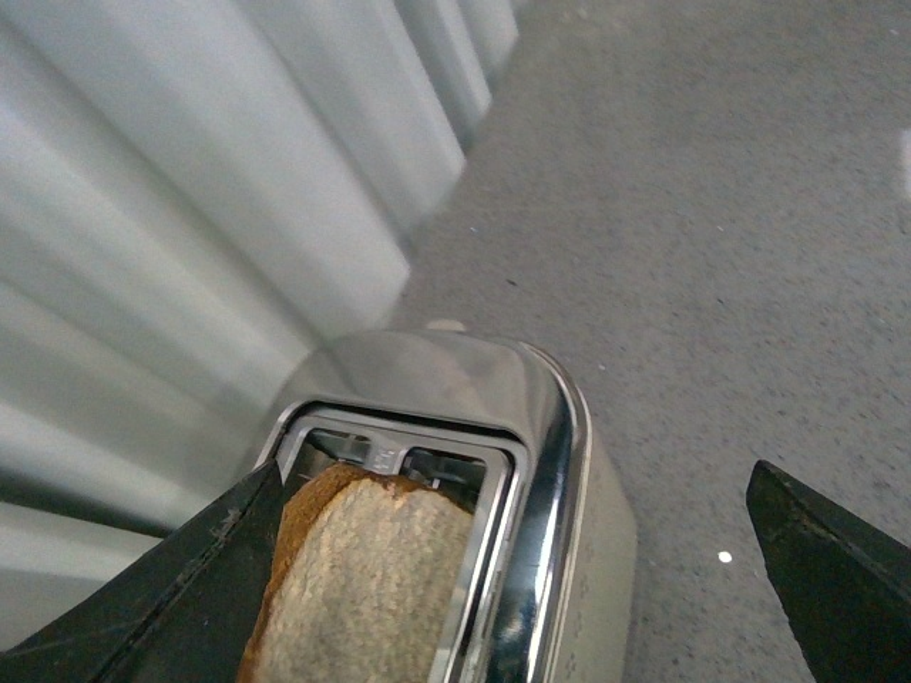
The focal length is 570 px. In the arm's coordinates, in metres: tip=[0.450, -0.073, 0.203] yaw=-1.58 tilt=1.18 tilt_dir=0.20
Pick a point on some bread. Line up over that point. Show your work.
Bread: pixel (367, 547)
Going straight down, the gripper lands at: (696, 654)
Gap right in the image ≈ -0.088 m
Gap up in the image ≈ 0.019 m
Image right, in the arm's axes = (cos(yaw), sin(yaw)) = (cos(-1.58), sin(-1.58)) = (-0.009, -1.000)
Image up, in the arm's axes = (-sin(yaw), cos(yaw)) = (1.000, -0.009)
Move = gap right * image right + gap up * image up = -0.088 * (-0.009, -1.000) + 0.019 * (1.000, -0.009) = (0.020, 0.088) m
Target = tip + move = (0.450, -0.073) + (0.020, 0.088) = (0.470, 0.015) m
Length of the move = sqrt(0.020^2 + 0.088^2) = 0.090 m
Lined up before moving (within 0.02 m)? 0.090 >= 0.02, so no
